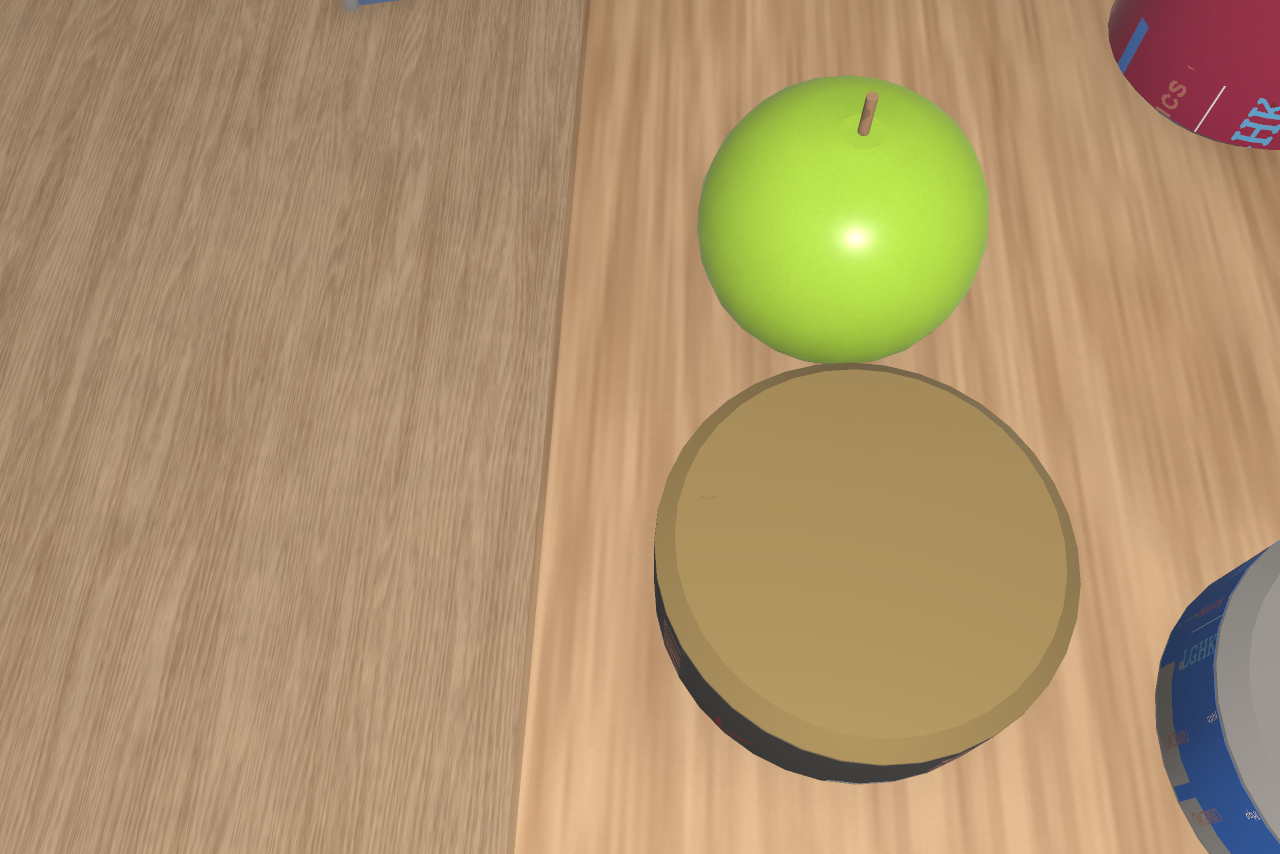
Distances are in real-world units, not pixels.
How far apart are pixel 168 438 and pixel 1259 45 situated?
1.095m

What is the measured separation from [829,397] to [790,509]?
2.7 cm

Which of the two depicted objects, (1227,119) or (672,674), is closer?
(672,674)

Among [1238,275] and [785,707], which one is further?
[1238,275]

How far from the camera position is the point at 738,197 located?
0.223m

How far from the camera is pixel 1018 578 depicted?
0.660 ft

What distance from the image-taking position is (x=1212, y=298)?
0.887 ft

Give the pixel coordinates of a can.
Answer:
[862, 572]

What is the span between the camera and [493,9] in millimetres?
1403

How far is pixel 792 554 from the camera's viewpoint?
8.02 inches

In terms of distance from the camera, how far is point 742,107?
301 mm

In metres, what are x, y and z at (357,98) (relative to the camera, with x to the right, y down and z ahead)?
(-0.364, -0.424, 1.335)

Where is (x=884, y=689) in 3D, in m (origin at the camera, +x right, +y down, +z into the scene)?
(0.045, 0.049, 0.192)

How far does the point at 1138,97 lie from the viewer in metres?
0.301

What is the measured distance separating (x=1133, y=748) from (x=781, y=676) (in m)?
0.086

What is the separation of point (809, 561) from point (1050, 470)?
82mm

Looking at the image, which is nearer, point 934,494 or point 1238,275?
point 934,494

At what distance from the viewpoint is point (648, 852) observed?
0.212m
